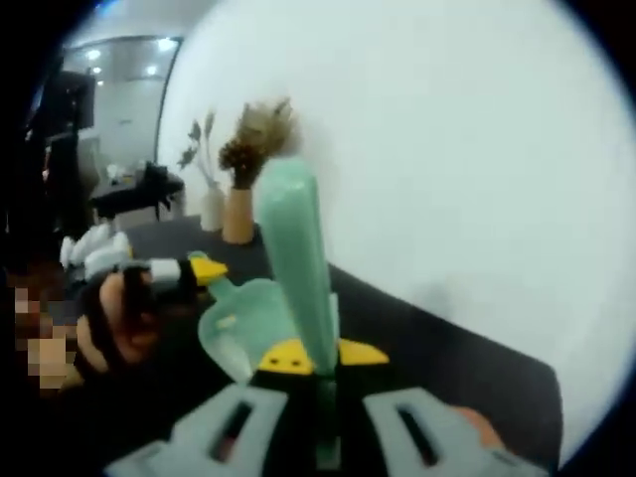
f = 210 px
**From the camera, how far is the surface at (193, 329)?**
About 24.9cm.

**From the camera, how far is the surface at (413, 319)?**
About 36.6cm.

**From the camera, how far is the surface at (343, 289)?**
About 42.5cm.

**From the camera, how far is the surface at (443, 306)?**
About 37.2cm.

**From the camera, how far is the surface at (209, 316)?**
About 18.8cm.

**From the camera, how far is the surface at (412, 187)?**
About 36.1cm.

